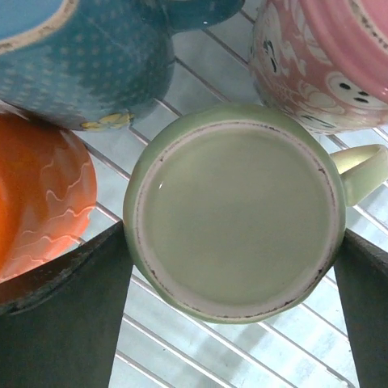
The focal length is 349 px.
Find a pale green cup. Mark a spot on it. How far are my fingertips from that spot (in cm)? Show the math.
Where the fingertips would meet: pixel (238, 236), depth: about 14.9 cm
Pale green cup: pixel (235, 213), depth: about 11.6 cm
Forward = object depth - fingertip depth = 11.6 - 14.9 = -3.3 cm
Right of the fingertips: about -0.1 cm
Down from the fingertips: about -1.2 cm
Total distance = sqrt(forward^2 + right^2 + down^2) = sqrt((-3.3)^2 + (-0.1)^2 + (-1.2)^2) = 3.5 cm
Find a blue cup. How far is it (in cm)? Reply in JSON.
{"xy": [59, 57], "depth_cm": 10.2}
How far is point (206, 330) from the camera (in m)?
0.26
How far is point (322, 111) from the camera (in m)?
0.13
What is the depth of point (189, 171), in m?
0.11
